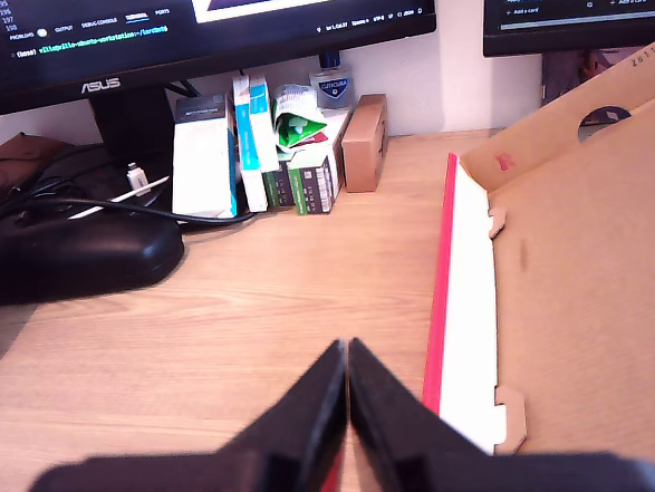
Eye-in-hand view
[request] Depth-wise, which is further back, point (304, 20) or the spot located at (589, 271)?
[reply] point (304, 20)
[request] Estimate the distance from the camera to point (225, 440). (in cm) Leave out the unit.
[reply] 27.5
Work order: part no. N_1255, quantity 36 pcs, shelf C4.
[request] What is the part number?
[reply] The part number is N_1255.
[request] which of point (257, 391) and point (546, 196) does the camera see from farther away
[reply] point (546, 196)
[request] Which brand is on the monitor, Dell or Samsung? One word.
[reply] ASUS
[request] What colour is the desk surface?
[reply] Light brown
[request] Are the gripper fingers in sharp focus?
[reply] No, the gripper fingers at the bottom look blurry.
